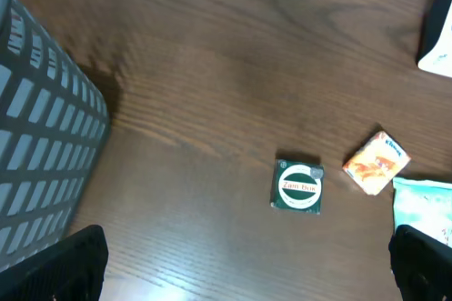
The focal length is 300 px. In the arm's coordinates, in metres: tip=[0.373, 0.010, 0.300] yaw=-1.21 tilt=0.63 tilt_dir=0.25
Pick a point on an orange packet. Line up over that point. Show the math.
Orange packet: pixel (380, 160)
Spot straight below the gripper: (224, 201)
Gap right in the picture ≈ 0.203 m
Gap up in the picture ≈ 0.056 m
Picture right, in the arm's axes = (cos(yaw), sin(yaw)) = (cos(-1.21), sin(-1.21)) = (0.353, -0.936)
Picture up, in the arm's axes = (-sin(yaw), cos(yaw)) = (0.936, 0.353)
Move = gap right × picture right + gap up × picture up = 0.203 × (0.353, -0.936) + 0.056 × (0.936, 0.353) = (0.124, -0.170) m
Goal = tip + move = (0.373, 0.010) + (0.124, -0.170) = (0.497, -0.160) m
Length of the move = √(0.124² + (-0.170)²) = 0.210 m
Lined up before moving (within 0.02 m)? 0.210 ≥ 0.02, so no
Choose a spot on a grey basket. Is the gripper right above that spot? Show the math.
Grey basket: pixel (30, 115)
Spot straight below the gripper: (224, 201)
Gap right in the picture ≈ -0.146 m
Gap up in the picture ≈ 0.067 m
Picture right, in the arm's axes = (cos(yaw), sin(yaw)) = (cos(-1.21), sin(-1.21)) = (0.353, -0.936)
Picture up, in the arm's axes = (-sin(yaw), cos(yaw)) = (0.936, 0.353)
Move = gap right × picture right + gap up × picture up = -0.146 × (0.353, -0.936) + 0.067 × (0.936, 0.353) = (0.011, 0.160) m
Goal = tip + move = (0.373, 0.010) + (0.011, 0.160) = (0.384, 0.170) m
Length of the move = √(0.011² + 0.160²) = 0.160 m
Lined up (within 0.02 m)? 0.160 ≥ 0.02, so no
